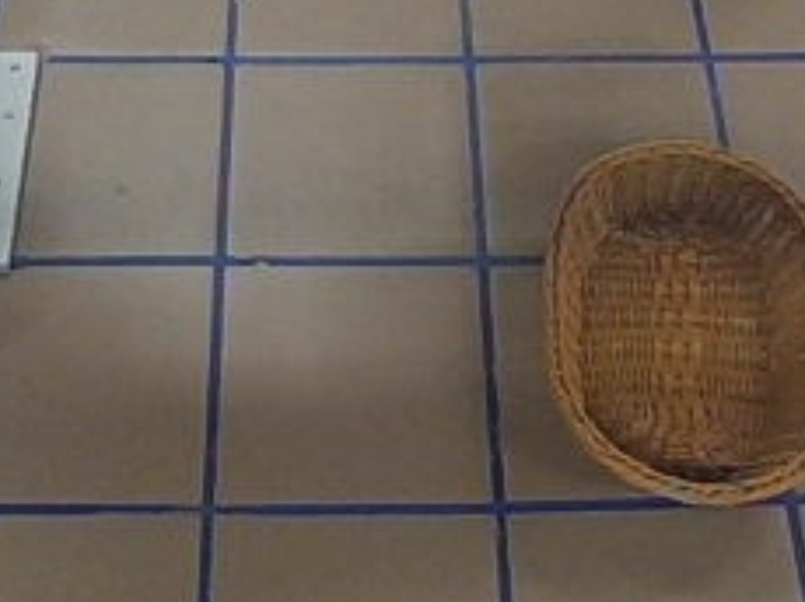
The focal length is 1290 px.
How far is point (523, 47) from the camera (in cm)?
130.4
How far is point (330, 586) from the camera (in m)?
1.03
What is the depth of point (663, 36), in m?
1.30
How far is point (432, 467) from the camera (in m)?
1.08
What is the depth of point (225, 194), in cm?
121.8
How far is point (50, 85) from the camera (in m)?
1.28
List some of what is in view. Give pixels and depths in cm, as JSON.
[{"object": "woven wicker basket", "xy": [698, 323], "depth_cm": 112.4}]
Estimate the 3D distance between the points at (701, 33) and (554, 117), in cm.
18.7
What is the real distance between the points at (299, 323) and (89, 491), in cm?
23.4
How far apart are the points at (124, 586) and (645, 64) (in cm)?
72.2
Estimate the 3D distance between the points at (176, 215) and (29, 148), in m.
0.17
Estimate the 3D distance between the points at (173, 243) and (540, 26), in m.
0.45
